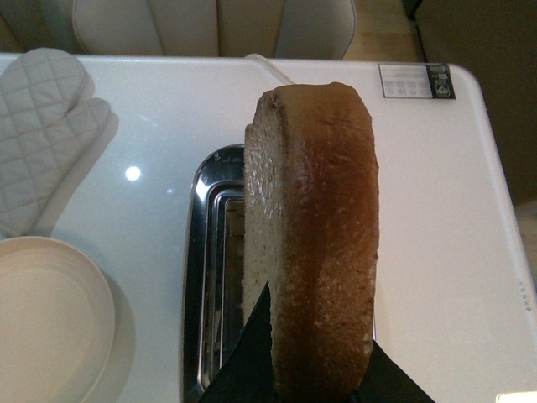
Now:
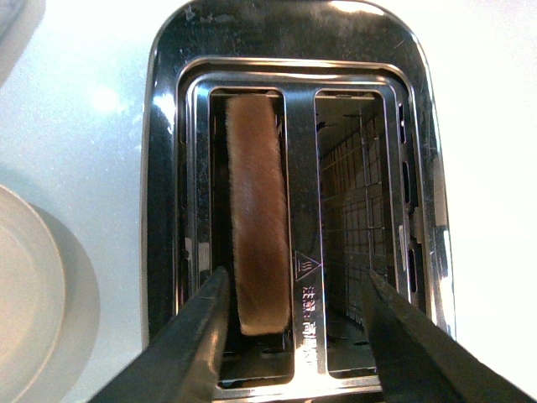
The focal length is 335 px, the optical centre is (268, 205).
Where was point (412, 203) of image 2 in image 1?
hidden
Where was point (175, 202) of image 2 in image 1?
[204, 264]
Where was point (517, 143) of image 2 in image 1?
[468, 223]
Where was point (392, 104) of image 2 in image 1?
hidden
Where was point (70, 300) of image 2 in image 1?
[115, 339]
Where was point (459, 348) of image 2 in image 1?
on the gripper
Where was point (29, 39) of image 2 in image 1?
[105, 149]
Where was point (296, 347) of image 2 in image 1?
hidden
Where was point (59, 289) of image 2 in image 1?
[108, 330]
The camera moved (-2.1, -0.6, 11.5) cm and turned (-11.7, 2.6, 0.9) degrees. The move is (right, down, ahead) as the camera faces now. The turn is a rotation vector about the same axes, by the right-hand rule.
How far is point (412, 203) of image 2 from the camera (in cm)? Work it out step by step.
In image 1: hidden, so can't triangulate
Estimated depth: about 17.6 cm
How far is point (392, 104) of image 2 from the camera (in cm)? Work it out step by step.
In image 1: hidden, so can't triangulate
Estimated depth: about 17.9 cm
